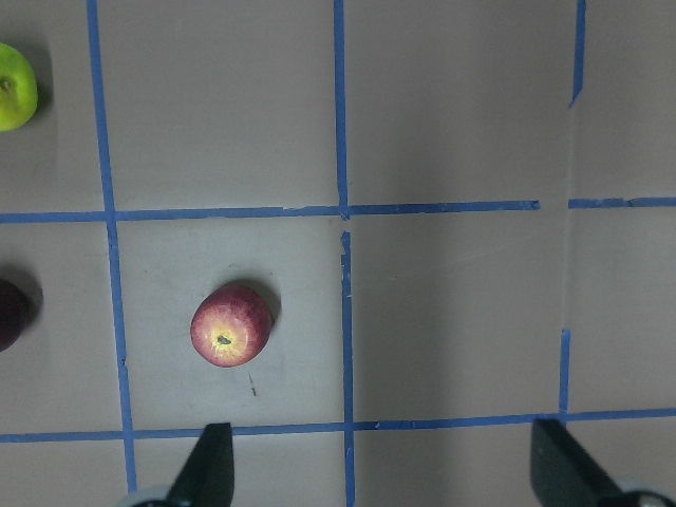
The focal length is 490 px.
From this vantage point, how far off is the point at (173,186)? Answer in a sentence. The depth is 49.9 cm.
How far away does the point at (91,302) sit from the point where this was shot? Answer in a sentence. I'd estimate 51.4 cm.
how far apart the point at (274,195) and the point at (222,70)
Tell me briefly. Around 13.2 cm, point to point.
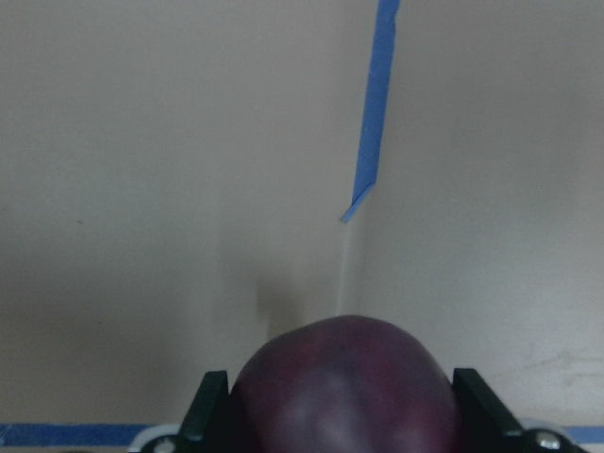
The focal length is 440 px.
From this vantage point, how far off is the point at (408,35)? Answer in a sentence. The depth is 18.9 cm.
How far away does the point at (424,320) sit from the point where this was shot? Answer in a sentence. I'd estimate 20.5 cm.
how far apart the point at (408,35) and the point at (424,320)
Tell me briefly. Around 12.8 cm, point to point.
